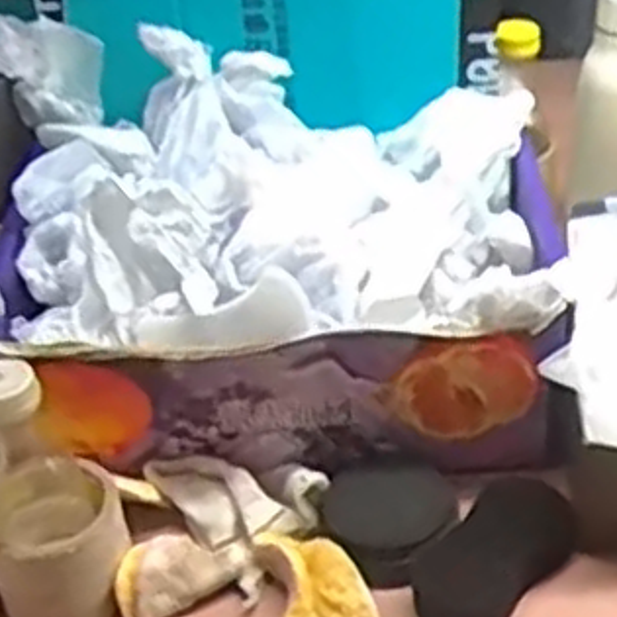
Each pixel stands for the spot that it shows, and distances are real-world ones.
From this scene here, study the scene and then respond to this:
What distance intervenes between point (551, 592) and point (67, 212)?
16.77 inches

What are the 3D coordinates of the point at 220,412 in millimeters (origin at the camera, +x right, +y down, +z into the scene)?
(-59, 70, 825)

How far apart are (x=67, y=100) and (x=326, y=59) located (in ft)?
0.669

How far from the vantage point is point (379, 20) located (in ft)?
3.200

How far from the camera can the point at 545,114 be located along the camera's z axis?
112.7 centimetres

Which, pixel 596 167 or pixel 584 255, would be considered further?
pixel 596 167

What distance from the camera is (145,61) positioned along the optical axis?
37.73 inches

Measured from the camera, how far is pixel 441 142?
951 mm

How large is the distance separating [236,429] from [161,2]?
33.5cm

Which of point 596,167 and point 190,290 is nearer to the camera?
point 190,290

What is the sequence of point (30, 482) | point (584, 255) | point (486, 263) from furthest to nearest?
point (584, 255), point (486, 263), point (30, 482)

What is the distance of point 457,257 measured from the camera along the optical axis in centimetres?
86.5

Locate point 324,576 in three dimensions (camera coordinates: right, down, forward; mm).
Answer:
(10, 171, 772)

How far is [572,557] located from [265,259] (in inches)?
11.09

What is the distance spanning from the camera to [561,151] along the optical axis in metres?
1.109

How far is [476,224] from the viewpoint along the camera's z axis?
89.4cm

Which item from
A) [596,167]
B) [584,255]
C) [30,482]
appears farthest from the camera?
[596,167]

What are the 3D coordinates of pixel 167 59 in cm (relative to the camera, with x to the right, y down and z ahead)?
(-10.5, -18.6, 94.4)

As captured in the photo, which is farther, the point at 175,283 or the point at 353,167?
the point at 353,167

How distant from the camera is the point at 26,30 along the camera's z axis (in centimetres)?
96.0

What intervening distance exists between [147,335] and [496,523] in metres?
0.260

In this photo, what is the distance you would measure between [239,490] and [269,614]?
8.9 centimetres

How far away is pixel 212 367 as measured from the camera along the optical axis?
0.803 meters
